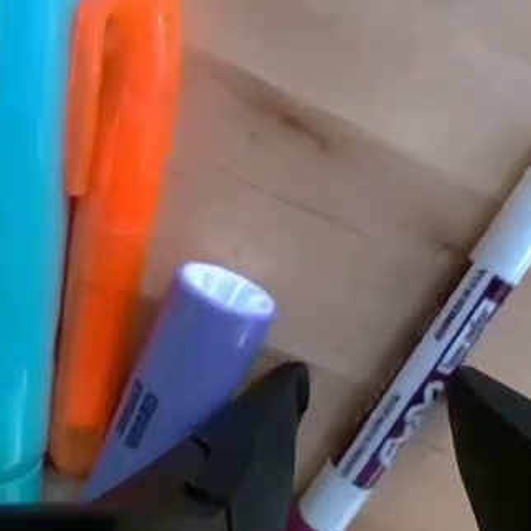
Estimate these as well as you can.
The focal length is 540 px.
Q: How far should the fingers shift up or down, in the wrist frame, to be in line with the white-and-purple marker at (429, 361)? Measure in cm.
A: up 1.3 cm
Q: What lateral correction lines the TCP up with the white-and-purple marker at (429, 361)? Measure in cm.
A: right 0.8 cm
